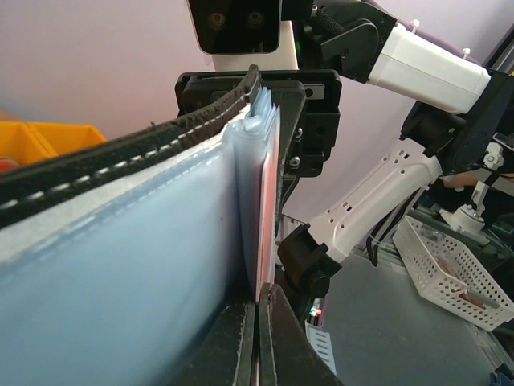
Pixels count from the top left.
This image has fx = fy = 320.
In tool terms, how much left/right and up/down until the tool tip points at the blue sleeve at x=121, y=266?
a: 0.022 m to the right / 0.038 m down
b: 0.022 m to the right / 0.038 m up
c: 0.022 m to the left / 0.038 m up
d: 0.022 m to the left / 0.038 m down
c
At what distance from the camera does the blue sleeve at x=121, y=266 appear?
a: 0.052 m
b: 0.031 m
a
